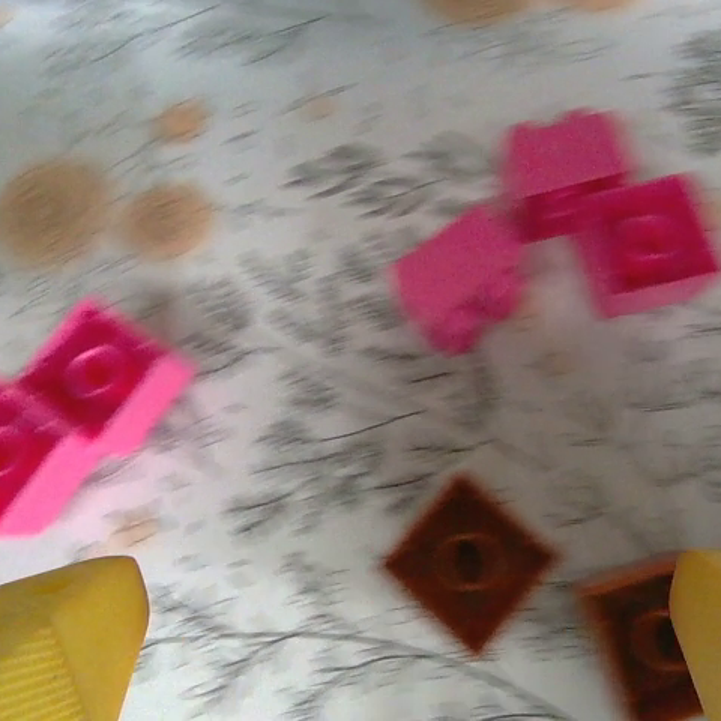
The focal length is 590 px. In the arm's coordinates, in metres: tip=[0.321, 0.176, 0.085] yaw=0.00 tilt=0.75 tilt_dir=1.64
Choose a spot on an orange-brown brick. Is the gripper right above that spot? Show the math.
Orange-brown brick: pixel (470, 559)
Going straight down, the gripper lands at: (421, 570)
Error right in the image: about 0.012 m
Error up in the image: about 0.002 m
Image right, in the arm's axes = (cos(yaw), sin(yaw)) = (cos(0.00), sin(0.00)) = (1.000, 0.000)
Image up, in the arm's axes = (-sin(yaw), cos(yaw)) = (0.000, 1.000)
Move = error right * image right + error up * image up = 0.012 * (1.000, 0.000) + 0.002 * (0.000, 1.000) = (0.012, 0.002) m
New position = tip + move = (0.321, 0.176) + (0.012, 0.002) = (0.333, 0.178) m
Distance to move = sqrt(0.012^2 + 0.002^2) = 0.012 m
Lined up (within 0.02 m)? 0.012 < 0.02, so yes
